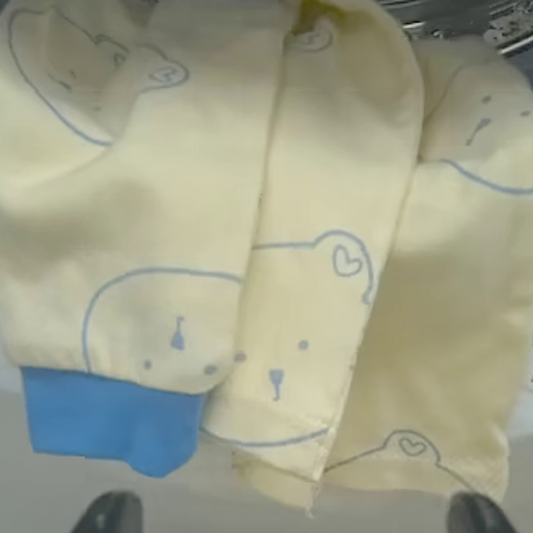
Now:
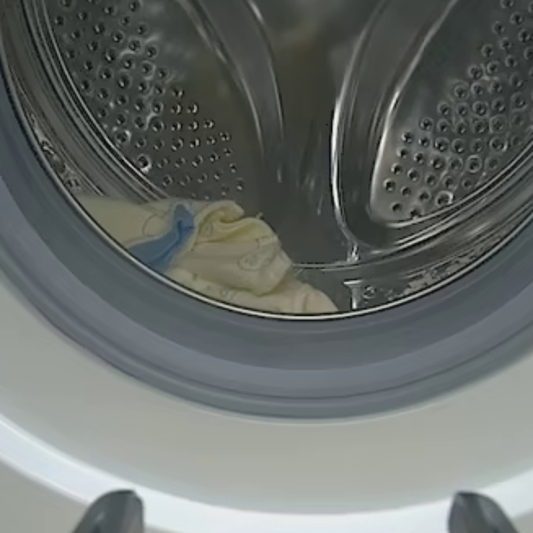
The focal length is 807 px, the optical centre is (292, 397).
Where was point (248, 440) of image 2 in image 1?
hidden
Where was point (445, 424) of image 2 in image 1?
out of view
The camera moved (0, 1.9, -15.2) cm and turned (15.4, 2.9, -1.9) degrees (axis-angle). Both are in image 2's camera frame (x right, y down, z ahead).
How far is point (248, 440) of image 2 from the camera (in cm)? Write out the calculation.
Match in image 1: hidden, so can't triangulate
Depth by eye: about 44.0 cm
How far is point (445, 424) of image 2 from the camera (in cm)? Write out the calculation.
Match in image 1: out of view, so can't triangulate
Depth by eye: about 42.5 cm
